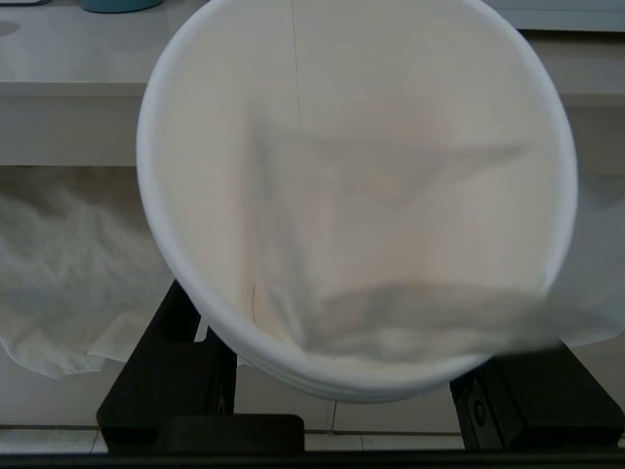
What depth does the camera see pixel (64, 403) at? A rough figure will do.

91 centimetres, roughly.

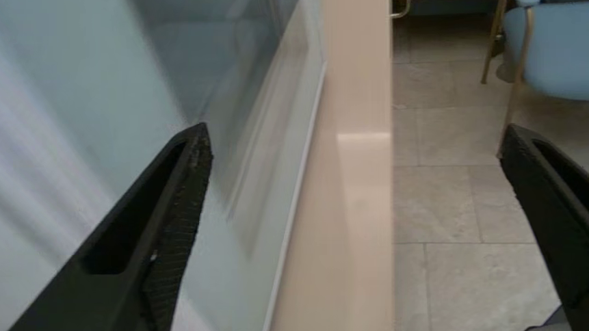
What depth does the camera see the pale door at pixel (18, 109) at? A rough figure will do.

13 centimetres, roughly.

